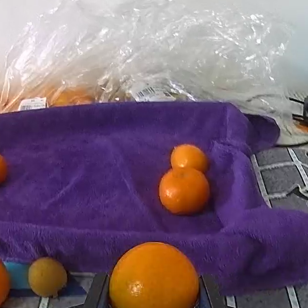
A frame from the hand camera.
Looking through the camera, the round orange located at (154, 286) is about 91 mm away.
A straight line from the round orange located at (154, 286) to the point at (70, 141) would be 288 mm long.
Comparing the point at (132, 237) with the point at (122, 99), the object at greater depth is the point at (122, 99).
The Euclidean distance from the point at (122, 99) to the point at (9, 186) measures 175 mm.
Along the viewing axis, the point at (117, 53) lies beyond the point at (9, 186) by 145 mm.
The camera depth at the point at (70, 141) is 355 mm.
The estimated depth of the point at (222, 127) from the camera is 322 mm.
The distance between the lens and the point at (110, 108) is 359 mm.
